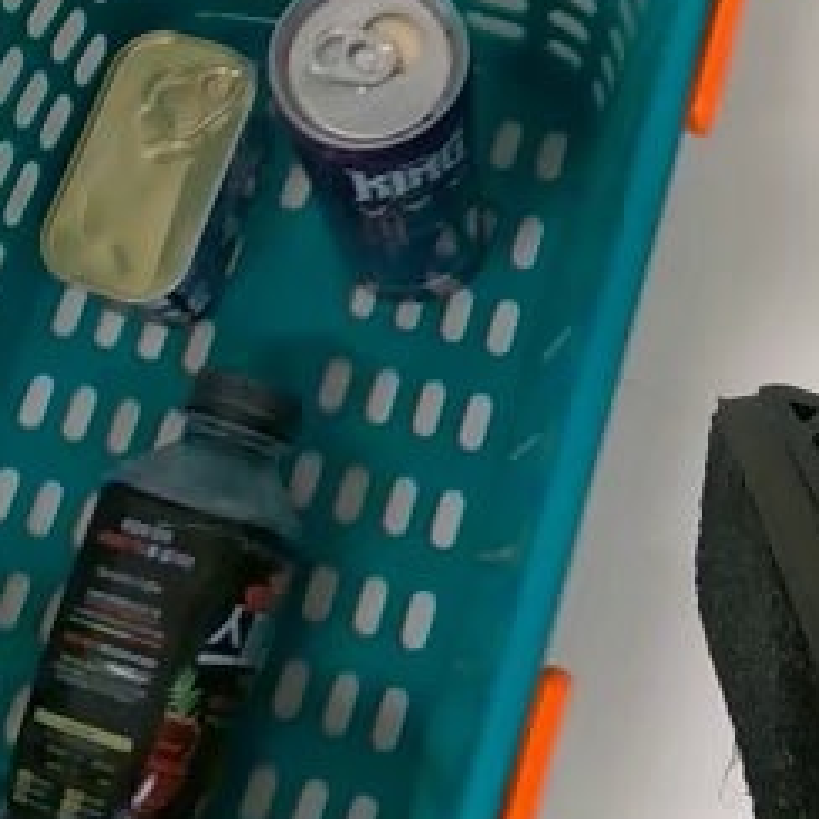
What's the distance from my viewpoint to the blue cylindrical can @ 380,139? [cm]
Maybe 35.3 cm.
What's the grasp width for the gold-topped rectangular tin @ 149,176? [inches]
Around 2.5 in across.
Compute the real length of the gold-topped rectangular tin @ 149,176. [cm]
About 10.2 cm, I think.
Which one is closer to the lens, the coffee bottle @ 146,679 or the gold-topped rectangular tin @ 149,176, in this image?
Closer: the coffee bottle
